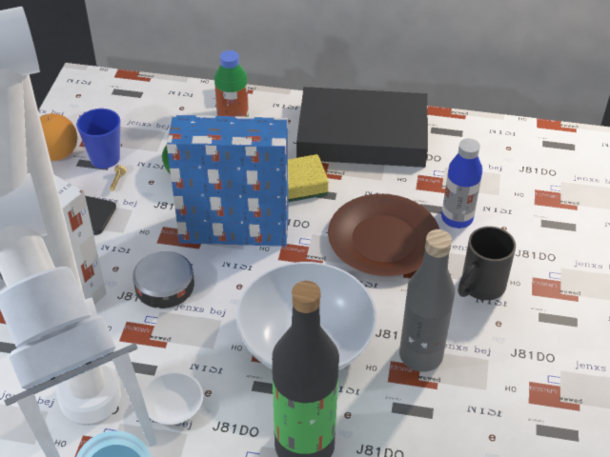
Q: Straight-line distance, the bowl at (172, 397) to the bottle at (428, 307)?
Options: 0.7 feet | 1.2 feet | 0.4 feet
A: 1.2 feet
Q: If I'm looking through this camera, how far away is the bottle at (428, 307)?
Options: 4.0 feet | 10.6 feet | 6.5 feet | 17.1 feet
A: 4.0 feet
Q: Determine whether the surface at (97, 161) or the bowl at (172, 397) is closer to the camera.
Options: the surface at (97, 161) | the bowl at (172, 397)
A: the bowl at (172, 397)
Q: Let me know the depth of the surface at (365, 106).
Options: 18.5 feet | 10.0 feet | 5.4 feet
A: 5.4 feet
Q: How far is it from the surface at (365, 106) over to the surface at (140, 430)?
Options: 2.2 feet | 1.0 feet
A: 2.2 feet
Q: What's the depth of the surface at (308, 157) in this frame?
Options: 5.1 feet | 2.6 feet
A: 5.1 feet
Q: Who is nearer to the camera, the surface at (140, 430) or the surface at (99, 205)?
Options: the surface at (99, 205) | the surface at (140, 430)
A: the surface at (140, 430)
